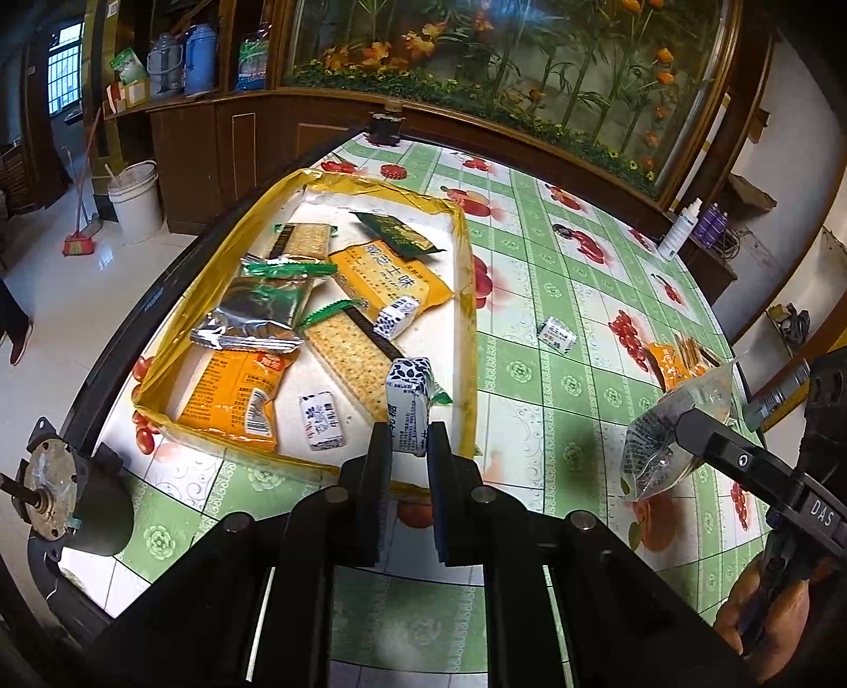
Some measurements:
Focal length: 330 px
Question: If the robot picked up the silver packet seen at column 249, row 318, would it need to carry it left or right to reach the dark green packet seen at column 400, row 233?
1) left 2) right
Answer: 2

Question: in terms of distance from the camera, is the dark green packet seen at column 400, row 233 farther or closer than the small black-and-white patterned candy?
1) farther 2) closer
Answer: 1

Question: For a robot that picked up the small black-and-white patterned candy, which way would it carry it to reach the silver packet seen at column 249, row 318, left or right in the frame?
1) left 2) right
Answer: 1

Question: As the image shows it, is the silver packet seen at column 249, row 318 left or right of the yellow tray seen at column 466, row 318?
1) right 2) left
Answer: 2

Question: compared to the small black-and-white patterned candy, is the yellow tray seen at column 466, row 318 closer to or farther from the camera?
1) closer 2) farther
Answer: 2

